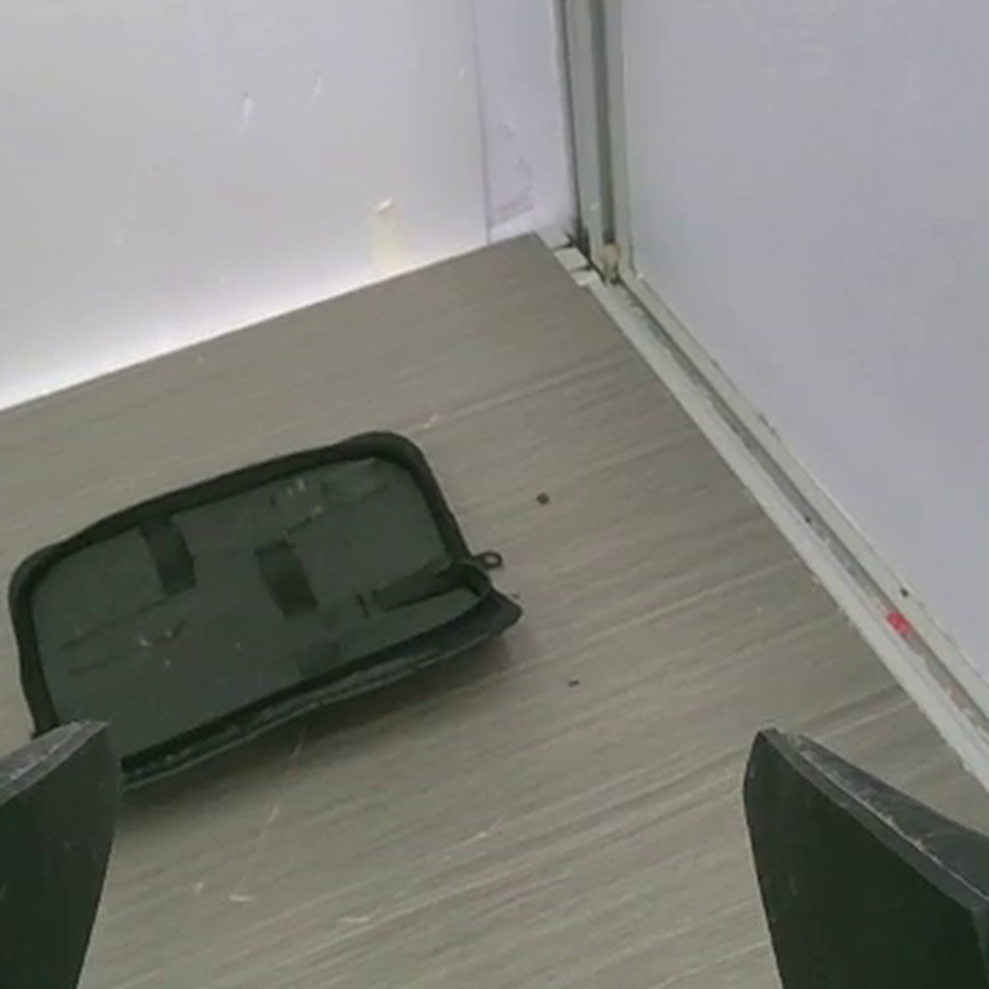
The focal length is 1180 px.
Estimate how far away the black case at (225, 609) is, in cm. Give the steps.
Physical size ≈ 21.6 cm
Opposite edges: (24, 692), (450, 517)
Size in pixels = √((450 - 24)² + (692 - 517)²) = 461 px
Distance = focal length · physical size / size in pixels = 1180 · 21.6 / 461 = 55.3 cm
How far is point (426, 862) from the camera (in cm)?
46.3
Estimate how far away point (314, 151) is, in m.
0.692
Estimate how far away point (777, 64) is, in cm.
49.4
